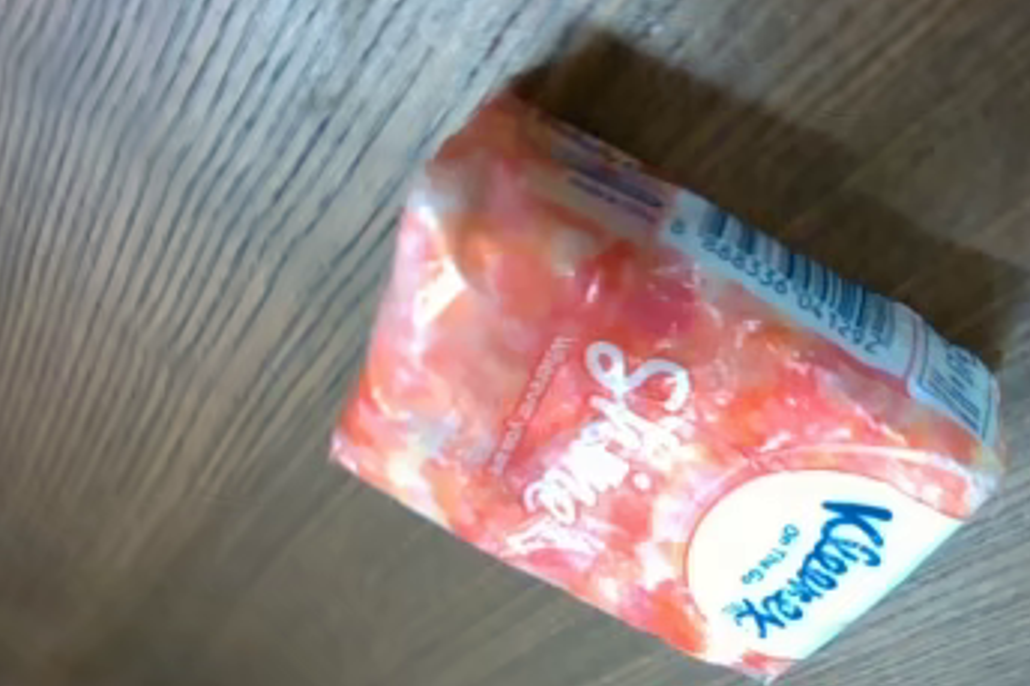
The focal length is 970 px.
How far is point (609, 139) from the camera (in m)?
0.124
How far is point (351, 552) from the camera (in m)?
0.207
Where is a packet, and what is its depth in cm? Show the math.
Position in the image: (684, 423)
Edges: (394, 266), (926, 553)
Size in the image = sqrt((926 - 394)^2 + (553 - 266)^2) = 604 px
Physical size ≈ 7.3 cm
Distance = focal length * physical size / size in the image = 970 * 7.3 / 604 = 11.7 cm
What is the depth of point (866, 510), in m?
0.117
